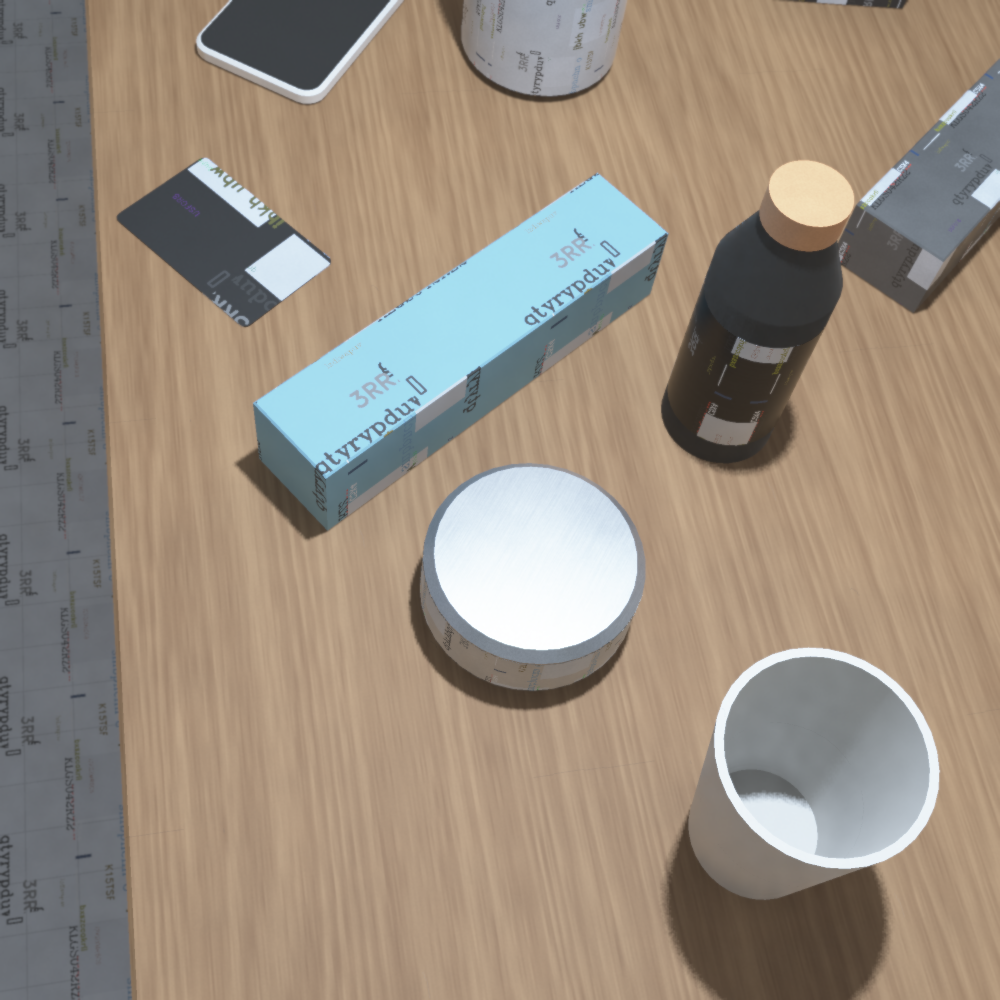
| the box at <456, 349> range from camera | 0.547 metres |
| true distance the card at <224, 241> to the box at <456, 349> | 0.139 metres |
| point <569, 317> z distance from camera | 0.574 metres |
| point-to-point distance the cup at <810, 774>–the can at <531, 576> | 0.125 metres |
| the can at <531, 576> distance from viewpoint | 0.510 metres |
